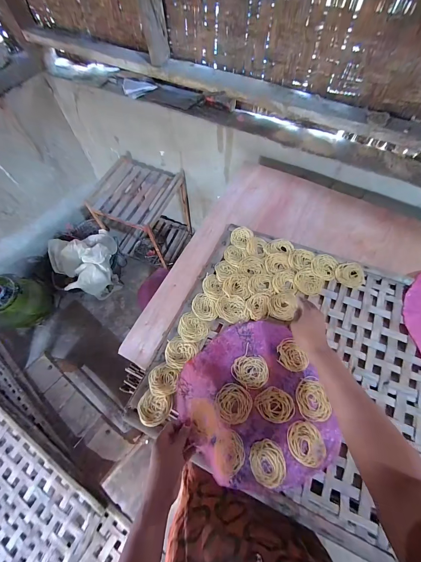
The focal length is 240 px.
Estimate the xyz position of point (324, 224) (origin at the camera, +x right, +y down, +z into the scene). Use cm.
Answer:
(35.8, -17.7, 76.2)

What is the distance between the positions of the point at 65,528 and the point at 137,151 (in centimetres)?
155.8

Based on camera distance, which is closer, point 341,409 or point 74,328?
point 341,409

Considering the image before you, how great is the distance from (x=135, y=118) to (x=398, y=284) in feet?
4.066

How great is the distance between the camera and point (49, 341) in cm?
147.7

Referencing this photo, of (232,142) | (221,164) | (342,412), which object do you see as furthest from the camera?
(221,164)

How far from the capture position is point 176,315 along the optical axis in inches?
25.15

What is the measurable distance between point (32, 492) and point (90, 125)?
161.8 cm

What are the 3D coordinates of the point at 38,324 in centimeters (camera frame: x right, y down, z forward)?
(-99.8, 25.2, 140.9)

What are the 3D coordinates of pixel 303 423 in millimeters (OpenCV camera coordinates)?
(198, 304, 517)

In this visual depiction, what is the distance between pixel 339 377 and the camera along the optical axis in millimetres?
411

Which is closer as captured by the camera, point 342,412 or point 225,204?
point 342,412

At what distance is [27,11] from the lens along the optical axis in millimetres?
1053

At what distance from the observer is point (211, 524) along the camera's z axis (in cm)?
49.2

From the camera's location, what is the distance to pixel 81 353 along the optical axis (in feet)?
4.447

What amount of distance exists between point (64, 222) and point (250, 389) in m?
1.600

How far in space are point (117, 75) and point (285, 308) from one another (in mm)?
1202

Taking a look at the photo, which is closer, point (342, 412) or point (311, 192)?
point (342, 412)

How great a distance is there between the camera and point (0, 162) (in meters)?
1.147

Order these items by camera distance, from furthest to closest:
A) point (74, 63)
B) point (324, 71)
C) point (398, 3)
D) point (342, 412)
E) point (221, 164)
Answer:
point (74, 63), point (221, 164), point (324, 71), point (398, 3), point (342, 412)

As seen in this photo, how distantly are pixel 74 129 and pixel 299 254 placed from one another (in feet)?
4.810

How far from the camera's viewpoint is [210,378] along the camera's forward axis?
0.562 meters

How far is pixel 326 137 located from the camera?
0.898m
